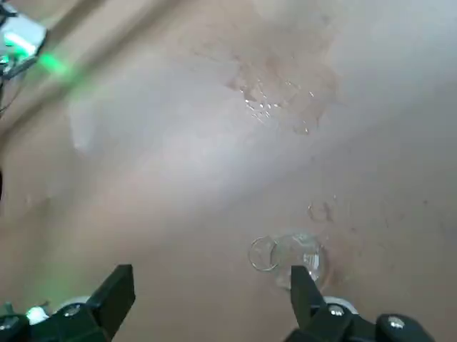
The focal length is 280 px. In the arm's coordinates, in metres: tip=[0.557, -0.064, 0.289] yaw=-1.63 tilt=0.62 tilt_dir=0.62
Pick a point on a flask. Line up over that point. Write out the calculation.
Flask: at (292, 256)
Spot straight below the gripper: (305, 271)
Offset right in the image ≈ -0.017 m
Offset up in the image ≈ 0.021 m
Image right, in the arm's axes = (cos(yaw), sin(yaw)) = (cos(-1.63), sin(-1.63)) = (-0.059, -0.998)
Image up, in the arm's axes = (-sin(yaw), cos(yaw)) = (0.998, -0.059)
Move = offset right × image right + offset up × image up = -0.017 × (-0.059, -0.998) + 0.021 × (0.998, -0.059) = (0.022, 0.016) m
Goal = tip + move = (0.557, -0.064) + (0.022, 0.016) = (0.579, -0.048) m
Distance to move = √(0.022² + 0.016²) = 0.027 m
Lined up already (within 0.02 m)? 0.027 ≥ 0.02, so no
